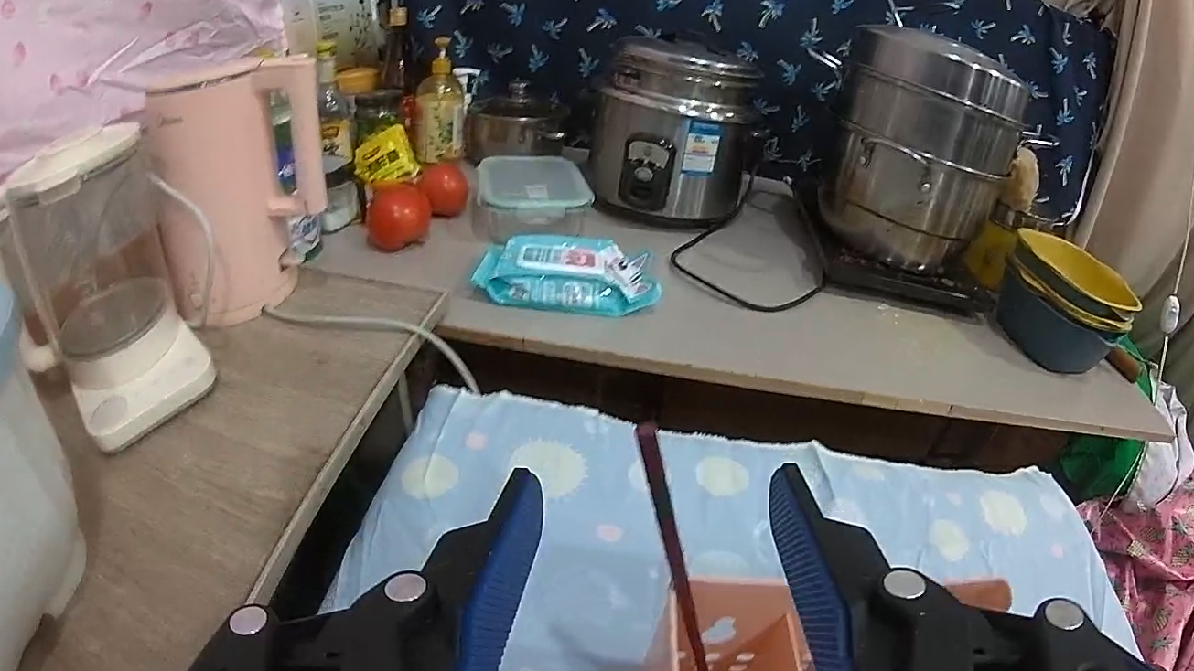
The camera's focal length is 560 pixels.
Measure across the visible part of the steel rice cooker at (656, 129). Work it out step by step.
Actual size ~ 24.2 cm
Edge pixels: (594, 123), (760, 140)
Apparent size = sqrt((760 - 594)**2 + (140 - 123)**2) = 167 px
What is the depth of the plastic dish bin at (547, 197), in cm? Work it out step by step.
Actual size ~ 14.7 cm
Edge pixels: (477, 199), (593, 199)
Apparent size = 593 - 477 = 116 px
Distance from the camera = focal length * actual size / apparent size = 560 * 14.7 / 116 = 71.0 cm
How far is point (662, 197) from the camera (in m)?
0.77
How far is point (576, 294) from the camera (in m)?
0.59
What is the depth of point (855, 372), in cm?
59.1
